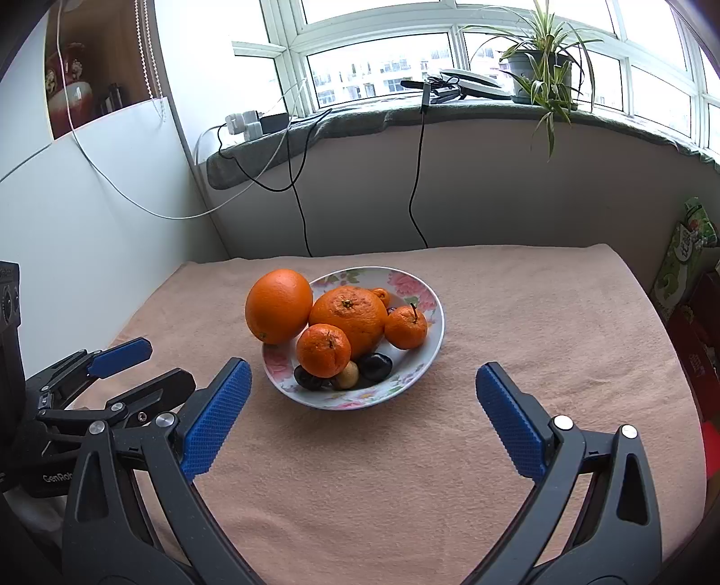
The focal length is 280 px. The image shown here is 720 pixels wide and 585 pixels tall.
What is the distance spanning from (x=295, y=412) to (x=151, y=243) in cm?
48.5

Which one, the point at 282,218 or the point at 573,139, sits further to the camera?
the point at 282,218

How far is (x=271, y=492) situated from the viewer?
16.6cm

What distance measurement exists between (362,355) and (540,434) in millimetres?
181

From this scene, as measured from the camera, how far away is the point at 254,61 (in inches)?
29.73

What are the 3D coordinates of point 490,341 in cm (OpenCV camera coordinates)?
(12.6, 5.7, 24.7)

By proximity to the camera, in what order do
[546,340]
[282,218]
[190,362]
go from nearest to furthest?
1. [546,340]
2. [190,362]
3. [282,218]

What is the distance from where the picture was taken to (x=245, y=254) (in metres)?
0.672

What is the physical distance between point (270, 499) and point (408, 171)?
0.496 meters

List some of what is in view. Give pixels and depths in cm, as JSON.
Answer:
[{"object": "floral bowl", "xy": [423, 356], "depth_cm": 22.3}, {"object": "mandarin", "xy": [323, 350], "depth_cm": 19.5}, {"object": "knobbly tangerine", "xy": [353, 317], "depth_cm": 23.3}, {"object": "large orange", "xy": [278, 305], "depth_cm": 23.5}, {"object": "peach cloth", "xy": [405, 473], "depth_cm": 16.7}]

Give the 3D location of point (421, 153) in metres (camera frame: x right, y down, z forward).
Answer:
(0.103, -0.223, 0.431)

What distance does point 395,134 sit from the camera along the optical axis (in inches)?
16.58

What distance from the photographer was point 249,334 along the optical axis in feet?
1.069

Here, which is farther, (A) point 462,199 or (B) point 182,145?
(B) point 182,145

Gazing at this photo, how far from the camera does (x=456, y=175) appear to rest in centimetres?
43.9

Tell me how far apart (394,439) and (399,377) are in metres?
0.052

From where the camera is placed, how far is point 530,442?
61 millimetres

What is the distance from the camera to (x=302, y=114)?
1.076 m
